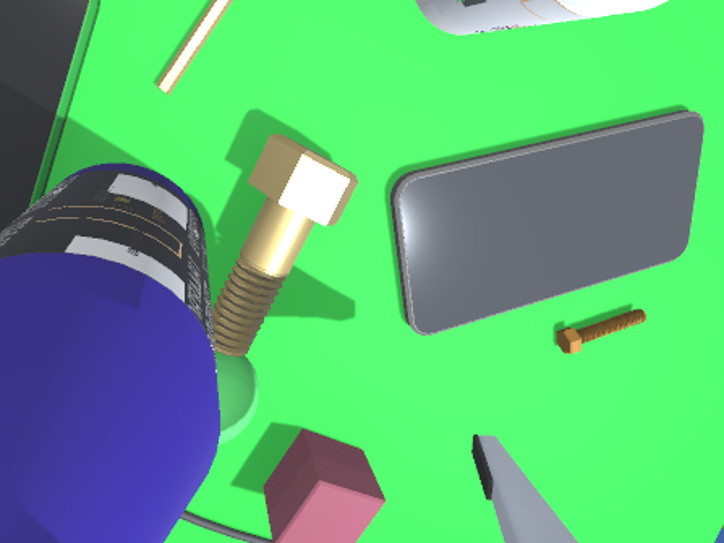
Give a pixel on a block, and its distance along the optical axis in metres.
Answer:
(321, 496), 0.207 metres

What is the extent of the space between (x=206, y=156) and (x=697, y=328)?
0.291m

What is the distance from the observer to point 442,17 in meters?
0.177

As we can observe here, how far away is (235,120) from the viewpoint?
0.180 m

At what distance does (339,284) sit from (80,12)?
128 millimetres

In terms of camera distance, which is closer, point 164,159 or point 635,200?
point 164,159

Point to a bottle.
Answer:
(80, 386)

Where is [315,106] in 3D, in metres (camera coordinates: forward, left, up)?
(0.186, 0.017, 0.061)

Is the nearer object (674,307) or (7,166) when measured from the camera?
(7,166)

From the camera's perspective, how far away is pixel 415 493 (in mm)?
275

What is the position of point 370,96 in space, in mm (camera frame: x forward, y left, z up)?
(191, -3, 66)

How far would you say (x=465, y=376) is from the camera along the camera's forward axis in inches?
10.07

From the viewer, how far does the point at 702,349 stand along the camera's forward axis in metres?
0.306

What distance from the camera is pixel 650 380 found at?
0.301 meters

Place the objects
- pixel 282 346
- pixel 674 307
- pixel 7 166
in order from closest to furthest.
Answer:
pixel 7 166
pixel 282 346
pixel 674 307

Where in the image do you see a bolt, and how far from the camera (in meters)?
(277, 235), 0.174 meters

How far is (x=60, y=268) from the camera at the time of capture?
0.081 m

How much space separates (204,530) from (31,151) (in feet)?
0.606

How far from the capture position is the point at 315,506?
0.207 m

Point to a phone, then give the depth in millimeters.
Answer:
(543, 219), 226 millimeters

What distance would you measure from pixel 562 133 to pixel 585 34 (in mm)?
40
